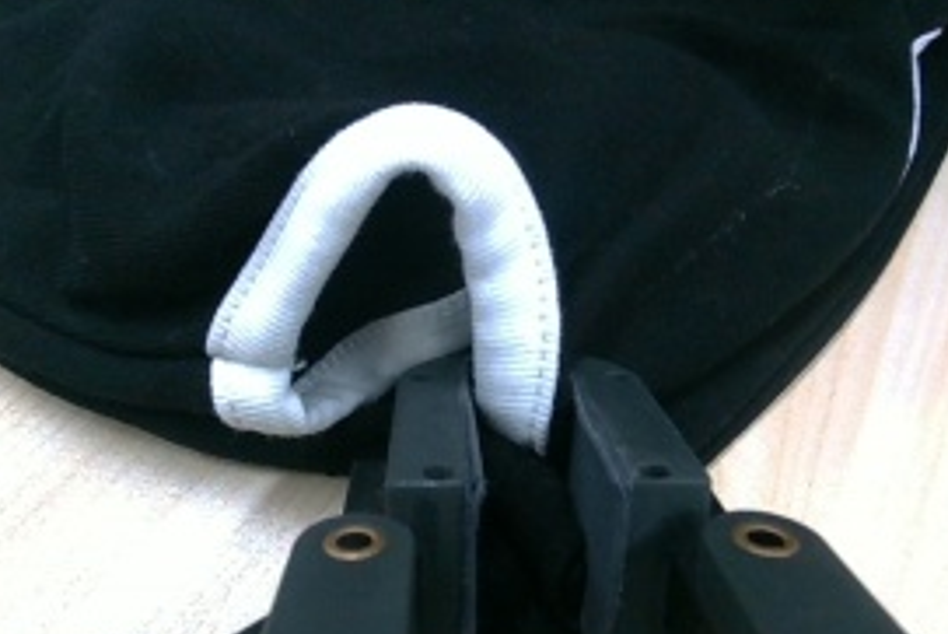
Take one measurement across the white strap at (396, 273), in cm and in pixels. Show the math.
True size: about 4.0 cm
Opposite edges: (247, 265), (554, 282)
Size in pixels = sqrt((554 - 247)^2 + (282 - 265)^2) = 307 px
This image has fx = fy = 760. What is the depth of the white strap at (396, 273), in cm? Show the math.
Distance from the camera = focal length * true size / size in pixels = 760 * 4.0 / 307 = 9.9 cm
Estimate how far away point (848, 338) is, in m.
0.138
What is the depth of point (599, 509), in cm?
8.3
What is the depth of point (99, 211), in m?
0.125
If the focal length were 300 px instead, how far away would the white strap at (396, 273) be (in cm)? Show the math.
Distance from the camera = focal length * true size / size in pixels = 300 * 4.0 / 307 = 3.9 cm
